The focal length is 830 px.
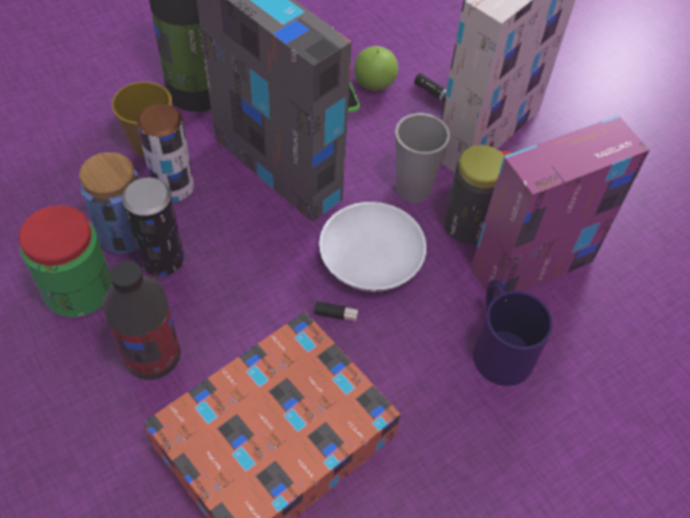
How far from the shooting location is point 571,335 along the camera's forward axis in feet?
3.312

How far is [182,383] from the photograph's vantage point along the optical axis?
0.957 metres

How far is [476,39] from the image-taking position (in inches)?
37.81

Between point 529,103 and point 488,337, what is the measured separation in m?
0.409

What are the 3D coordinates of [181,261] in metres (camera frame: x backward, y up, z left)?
(-1.034, -0.003, 0.200)

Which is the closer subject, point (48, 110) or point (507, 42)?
point (507, 42)

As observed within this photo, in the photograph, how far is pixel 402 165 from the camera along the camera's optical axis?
1.057 meters

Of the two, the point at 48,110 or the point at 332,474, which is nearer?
the point at 332,474

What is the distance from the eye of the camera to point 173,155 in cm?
102.5

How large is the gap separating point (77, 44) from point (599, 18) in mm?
824

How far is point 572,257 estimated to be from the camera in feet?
3.373

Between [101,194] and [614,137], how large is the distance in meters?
0.575

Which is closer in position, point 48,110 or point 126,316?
point 126,316

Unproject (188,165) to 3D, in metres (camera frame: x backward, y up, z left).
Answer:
(-1.064, 0.119, 0.198)

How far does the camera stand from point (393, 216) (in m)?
1.073

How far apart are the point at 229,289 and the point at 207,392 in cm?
17.7

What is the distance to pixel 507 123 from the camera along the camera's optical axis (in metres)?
1.141

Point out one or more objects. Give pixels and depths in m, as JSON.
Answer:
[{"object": "bowl", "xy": [373, 246], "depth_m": 1.067}, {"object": "jar", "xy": [107, 198], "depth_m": 0.962}, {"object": "cup", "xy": [418, 165], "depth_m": 1.040}, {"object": "box", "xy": [556, 205], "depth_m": 0.892}]
